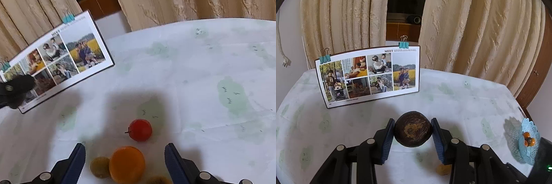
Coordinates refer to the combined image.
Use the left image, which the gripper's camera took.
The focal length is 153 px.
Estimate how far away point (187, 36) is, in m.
0.307
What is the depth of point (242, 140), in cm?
12.7
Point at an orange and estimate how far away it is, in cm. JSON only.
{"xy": [126, 165], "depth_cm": 13.7}
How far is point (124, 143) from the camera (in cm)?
18.8
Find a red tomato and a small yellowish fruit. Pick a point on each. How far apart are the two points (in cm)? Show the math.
Red tomato: pixel (140, 130), depth ≈ 17.1 cm
Small yellowish fruit: pixel (100, 166), depth ≈ 15.3 cm
Offset across the image ≈ 5.8 cm
Depth offset = 17.1 − 15.3 = 1.8 cm
Straight-line distance = √(offset across the image² + depth offset²) = √(5.8² + 1.8²) = 6.1 cm
